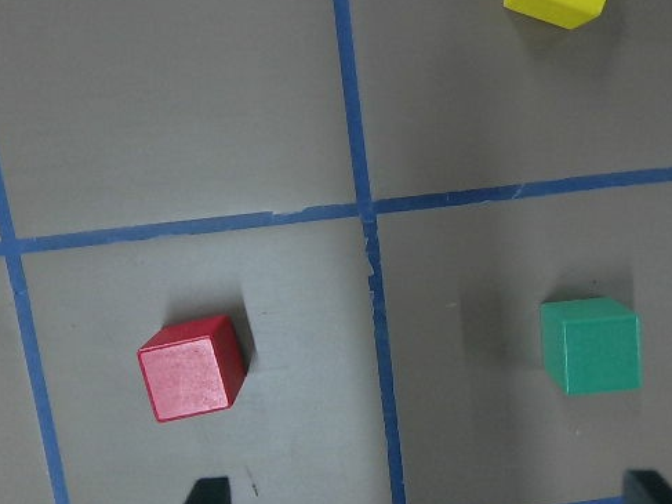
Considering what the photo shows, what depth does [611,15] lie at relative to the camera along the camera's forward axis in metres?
0.41

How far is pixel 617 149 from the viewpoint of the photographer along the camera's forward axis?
1.383ft

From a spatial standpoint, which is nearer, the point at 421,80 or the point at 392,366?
the point at 421,80

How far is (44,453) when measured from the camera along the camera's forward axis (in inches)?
18.34

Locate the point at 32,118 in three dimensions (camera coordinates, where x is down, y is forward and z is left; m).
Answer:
(-0.087, 0.428, 0.197)

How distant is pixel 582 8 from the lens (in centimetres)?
36.3

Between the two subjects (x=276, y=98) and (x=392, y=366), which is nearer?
(x=276, y=98)

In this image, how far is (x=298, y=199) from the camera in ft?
1.42

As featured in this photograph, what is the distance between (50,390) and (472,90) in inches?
14.00

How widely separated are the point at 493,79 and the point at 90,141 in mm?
267

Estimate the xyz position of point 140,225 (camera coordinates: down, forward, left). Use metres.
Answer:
(-0.018, 0.438, 0.131)

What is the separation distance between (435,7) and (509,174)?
119 mm

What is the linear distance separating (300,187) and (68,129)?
6.09 inches

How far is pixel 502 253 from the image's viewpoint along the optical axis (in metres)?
0.43

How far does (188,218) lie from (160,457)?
0.572ft

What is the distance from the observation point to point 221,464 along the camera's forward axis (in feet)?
1.53

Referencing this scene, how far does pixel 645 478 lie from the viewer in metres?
0.13

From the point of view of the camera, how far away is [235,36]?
41.6 cm

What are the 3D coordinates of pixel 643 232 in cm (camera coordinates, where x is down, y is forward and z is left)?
(-1.3, 43.0, -21.2)

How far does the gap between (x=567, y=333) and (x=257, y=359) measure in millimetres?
210
